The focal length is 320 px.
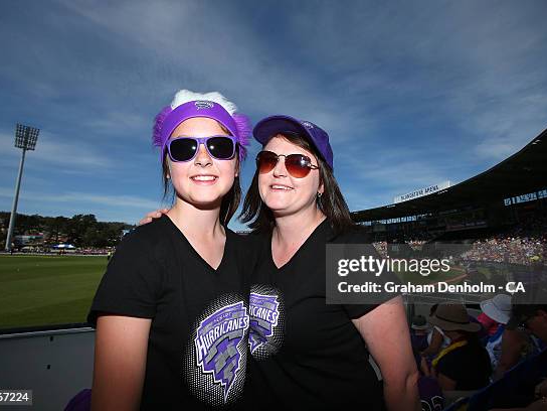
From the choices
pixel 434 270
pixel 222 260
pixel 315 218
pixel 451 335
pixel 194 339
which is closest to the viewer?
pixel 194 339

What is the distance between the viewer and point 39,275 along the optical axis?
73.4 ft

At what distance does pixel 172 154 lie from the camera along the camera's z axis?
5.73ft

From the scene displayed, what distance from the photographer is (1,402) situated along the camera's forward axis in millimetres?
4118

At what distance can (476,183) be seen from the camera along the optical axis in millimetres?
30163

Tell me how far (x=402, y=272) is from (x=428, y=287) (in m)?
12.8

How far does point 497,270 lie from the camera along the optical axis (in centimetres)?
1471

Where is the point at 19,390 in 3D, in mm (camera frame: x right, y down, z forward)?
(-3410, 2473, 4225)

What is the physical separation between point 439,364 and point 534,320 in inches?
46.7

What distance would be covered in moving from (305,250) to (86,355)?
4643 mm

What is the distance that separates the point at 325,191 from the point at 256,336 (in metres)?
1.05

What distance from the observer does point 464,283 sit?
10.4 meters

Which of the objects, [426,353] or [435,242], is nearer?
[426,353]

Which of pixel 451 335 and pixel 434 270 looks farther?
pixel 434 270

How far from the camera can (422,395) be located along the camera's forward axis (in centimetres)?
309

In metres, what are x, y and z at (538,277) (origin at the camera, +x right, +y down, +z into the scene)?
(3.91, 1.06, 4.72)

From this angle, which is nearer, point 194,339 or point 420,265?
point 194,339

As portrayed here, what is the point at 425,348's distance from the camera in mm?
6082

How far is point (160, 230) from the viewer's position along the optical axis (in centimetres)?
162

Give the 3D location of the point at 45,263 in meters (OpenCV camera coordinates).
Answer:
(-25.19, 6.37, 34.81)

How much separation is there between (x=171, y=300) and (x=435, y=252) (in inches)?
1225

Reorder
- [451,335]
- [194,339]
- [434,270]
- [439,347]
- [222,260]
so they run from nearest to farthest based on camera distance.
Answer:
[194,339] → [222,260] → [451,335] → [439,347] → [434,270]

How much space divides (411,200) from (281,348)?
135 ft
